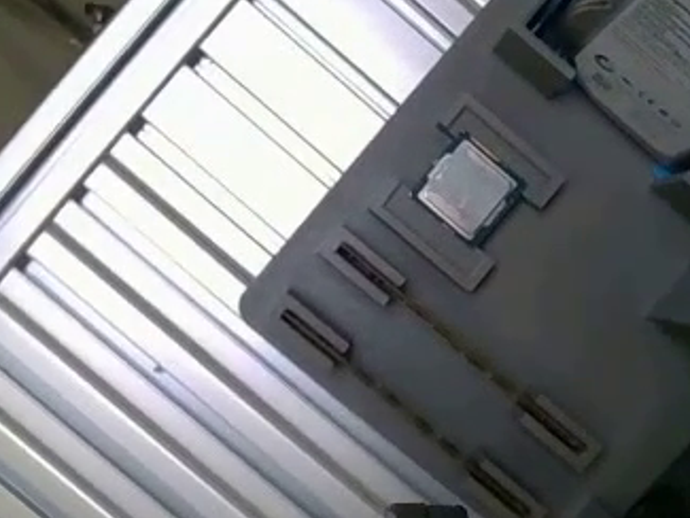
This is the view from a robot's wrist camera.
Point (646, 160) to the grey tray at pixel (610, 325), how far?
About 75 mm
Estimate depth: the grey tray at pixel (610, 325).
About 368 mm
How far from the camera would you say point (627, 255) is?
About 368 mm
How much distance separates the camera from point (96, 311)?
About 377 mm
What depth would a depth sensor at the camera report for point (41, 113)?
About 374 mm
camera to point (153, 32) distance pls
About 379 mm
